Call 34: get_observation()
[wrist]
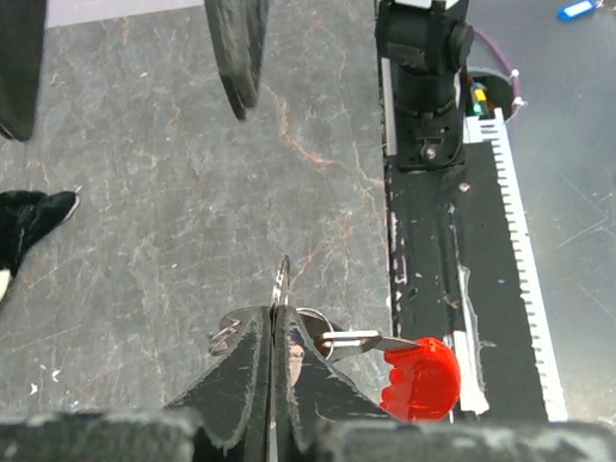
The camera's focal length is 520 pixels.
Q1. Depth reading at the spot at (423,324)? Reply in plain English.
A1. The picture puts the spot at (423,324) at a depth of 0.467 m.

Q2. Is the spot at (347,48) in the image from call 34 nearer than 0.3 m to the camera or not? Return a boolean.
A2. False

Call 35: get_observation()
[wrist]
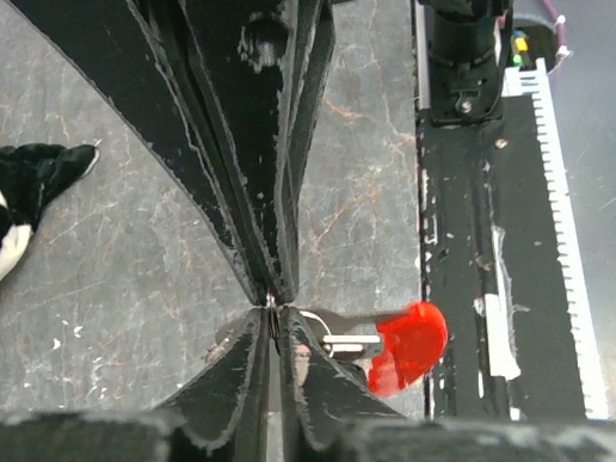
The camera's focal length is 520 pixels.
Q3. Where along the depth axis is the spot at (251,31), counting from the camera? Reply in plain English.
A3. From the viewpoint of this photo, the spot at (251,31) is 0.083 m away.

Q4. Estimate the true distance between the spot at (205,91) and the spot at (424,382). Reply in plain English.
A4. The distance of the spot at (205,91) from the spot at (424,382) is about 0.377 m.

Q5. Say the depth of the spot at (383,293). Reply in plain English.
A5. From the viewpoint of this photo, the spot at (383,293) is 0.462 m away.

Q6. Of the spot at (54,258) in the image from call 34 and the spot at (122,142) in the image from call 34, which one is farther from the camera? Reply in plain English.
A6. Of the two, the spot at (122,142) in the image from call 34 and the spot at (54,258) in the image from call 34, the farther is the spot at (122,142) in the image from call 34.

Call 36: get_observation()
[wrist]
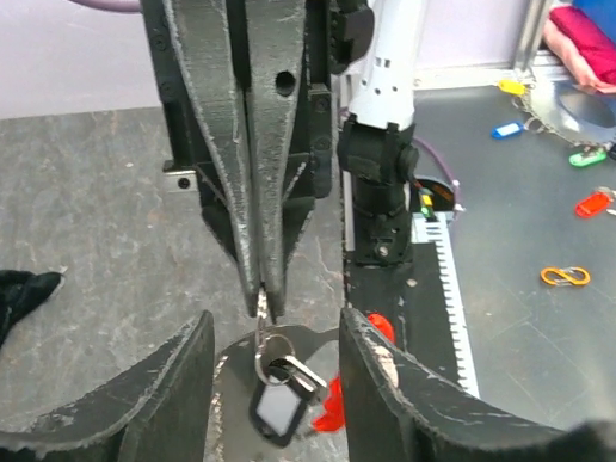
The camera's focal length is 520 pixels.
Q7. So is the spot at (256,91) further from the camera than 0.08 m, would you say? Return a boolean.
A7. True

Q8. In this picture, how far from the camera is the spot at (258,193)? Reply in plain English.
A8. Measured from the camera, the spot at (258,193) is 0.174 m away.

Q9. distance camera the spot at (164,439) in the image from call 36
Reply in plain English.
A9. The distance between the camera and the spot at (164,439) in the image from call 36 comes out to 0.079 m.

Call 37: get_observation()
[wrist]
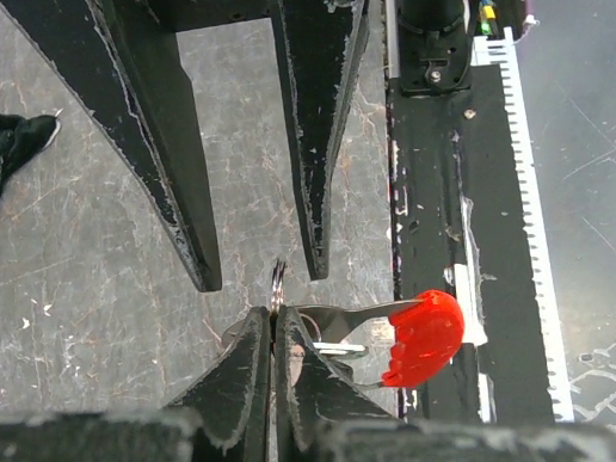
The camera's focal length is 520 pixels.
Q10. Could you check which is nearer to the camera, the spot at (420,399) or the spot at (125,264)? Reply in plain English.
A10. Looking at the spot at (420,399) and the spot at (125,264), what sits nearer the lens is the spot at (420,399).

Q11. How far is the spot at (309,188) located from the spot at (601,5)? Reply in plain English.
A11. The vector from the spot at (309,188) to the spot at (601,5) has a length of 0.575 m.

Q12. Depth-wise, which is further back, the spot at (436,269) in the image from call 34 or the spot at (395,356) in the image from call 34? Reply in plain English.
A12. Of the spot at (436,269) in the image from call 34 and the spot at (395,356) in the image from call 34, the camera is farther from the spot at (436,269) in the image from call 34.

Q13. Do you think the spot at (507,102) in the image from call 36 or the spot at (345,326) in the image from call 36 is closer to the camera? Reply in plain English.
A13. Between the spot at (507,102) in the image from call 36 and the spot at (345,326) in the image from call 36, the one closer to the camera is the spot at (345,326) in the image from call 36.

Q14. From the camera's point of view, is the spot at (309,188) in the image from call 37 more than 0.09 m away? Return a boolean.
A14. True

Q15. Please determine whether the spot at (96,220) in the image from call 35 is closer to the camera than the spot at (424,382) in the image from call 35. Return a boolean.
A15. False

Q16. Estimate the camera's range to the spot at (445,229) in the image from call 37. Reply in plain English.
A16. The spot at (445,229) in the image from call 37 appears at a camera distance of 0.471 m.

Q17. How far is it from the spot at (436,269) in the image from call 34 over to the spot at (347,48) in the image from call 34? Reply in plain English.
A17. The estimated distance from the spot at (347,48) in the image from call 34 to the spot at (436,269) in the image from call 34 is 0.348 m.

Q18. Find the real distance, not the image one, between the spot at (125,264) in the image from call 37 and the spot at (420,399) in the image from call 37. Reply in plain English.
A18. The segment joining the spot at (125,264) in the image from call 37 and the spot at (420,399) in the image from call 37 has a length of 0.298 m.

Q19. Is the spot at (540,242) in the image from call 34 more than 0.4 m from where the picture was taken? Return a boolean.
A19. True

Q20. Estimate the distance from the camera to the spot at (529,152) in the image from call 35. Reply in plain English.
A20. The spot at (529,152) in the image from call 35 has a depth from the camera of 0.504 m.

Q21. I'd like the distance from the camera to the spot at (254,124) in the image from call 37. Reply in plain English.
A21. The spot at (254,124) in the image from call 37 lies at roughly 0.546 m from the camera.

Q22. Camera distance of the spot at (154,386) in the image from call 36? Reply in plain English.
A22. The spot at (154,386) in the image from call 36 appears at a camera distance of 0.087 m.

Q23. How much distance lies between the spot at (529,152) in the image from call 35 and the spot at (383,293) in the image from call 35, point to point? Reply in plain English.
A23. The segment joining the spot at (529,152) in the image from call 35 and the spot at (383,293) in the image from call 35 has a length of 0.198 m.

